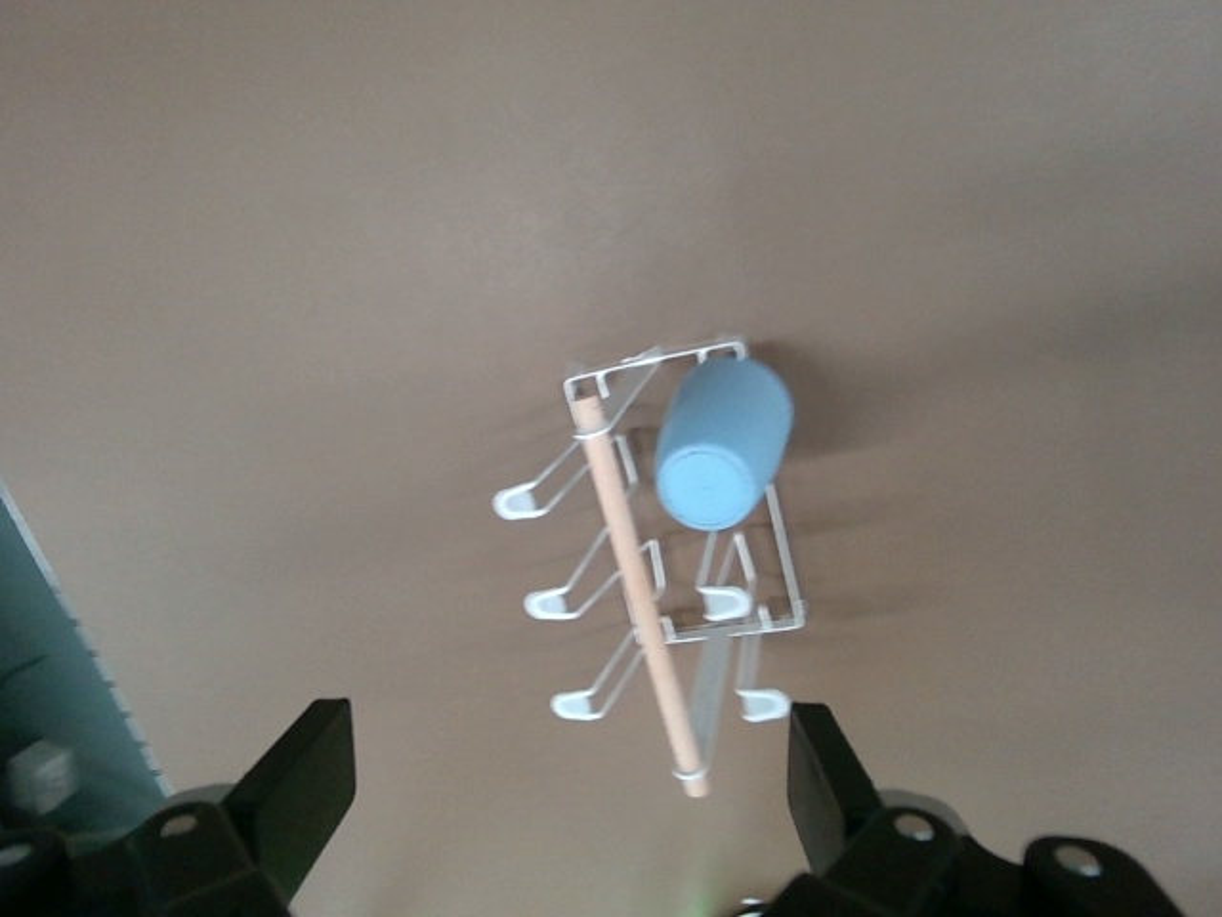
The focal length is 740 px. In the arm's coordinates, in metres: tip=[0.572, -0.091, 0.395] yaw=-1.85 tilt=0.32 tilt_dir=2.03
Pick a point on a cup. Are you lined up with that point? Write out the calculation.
Cup: pixel (724, 446)
Where the gripper would land: (706, 449)
Gap right in the picture ≈ 0.009 m
Gap up in the picture ≈ 0.002 m
Picture right, in the arm's axes = (cos(yaw), sin(yaw)) = (cos(-1.85), sin(-1.85)) = (-0.276, -0.961)
Picture up, in the arm's axes = (-sin(yaw), cos(yaw)) = (0.961, -0.276)
Move = gap right * picture right + gap up * picture up = 0.009 * (-0.276, -0.961) + 0.002 * (0.961, -0.276) = (-0.001, -0.009) m
Goal = tip + move = (0.572, -0.091) + (-0.001, -0.009) = (0.571, -0.100) m
Distance to move = sqrt((-0.001)^2 + (-0.009)^2) = 0.009 m
Lined up (within 0.02 m)? 0.009 < 0.02, so yes
